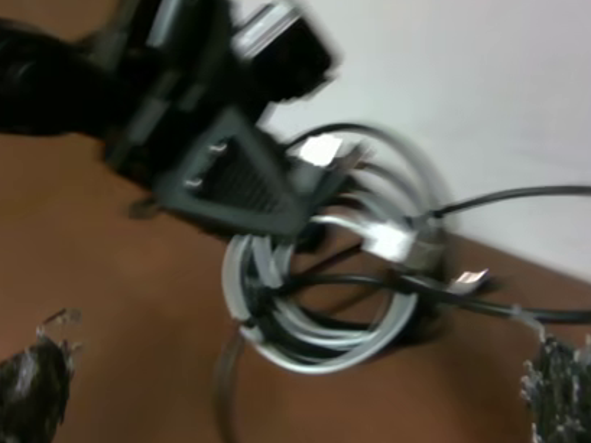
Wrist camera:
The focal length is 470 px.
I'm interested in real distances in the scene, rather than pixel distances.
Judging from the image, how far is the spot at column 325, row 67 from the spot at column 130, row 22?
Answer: roughly 11.7 centimeters
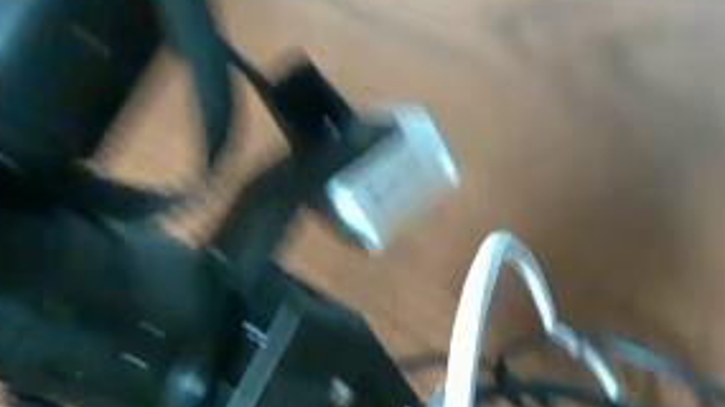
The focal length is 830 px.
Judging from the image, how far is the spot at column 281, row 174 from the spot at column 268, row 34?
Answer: roughly 43.0 centimeters
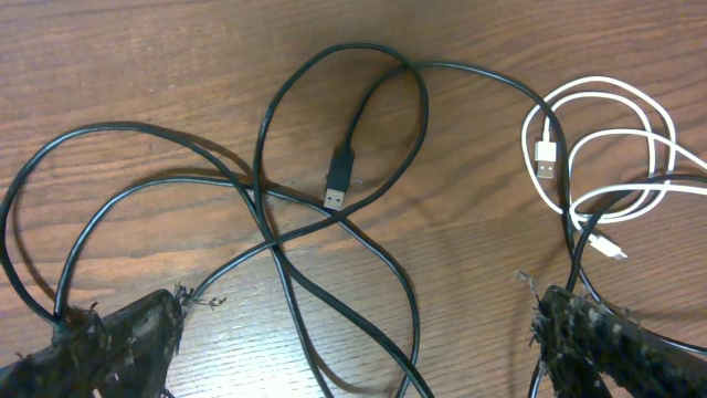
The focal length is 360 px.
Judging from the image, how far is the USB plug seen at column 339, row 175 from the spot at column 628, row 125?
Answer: roughly 21.8 centimeters
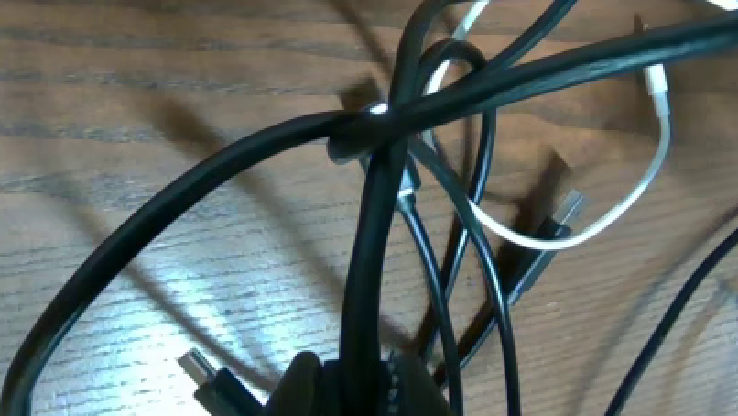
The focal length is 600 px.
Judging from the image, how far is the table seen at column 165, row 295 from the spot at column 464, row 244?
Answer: roughly 9.5 centimeters
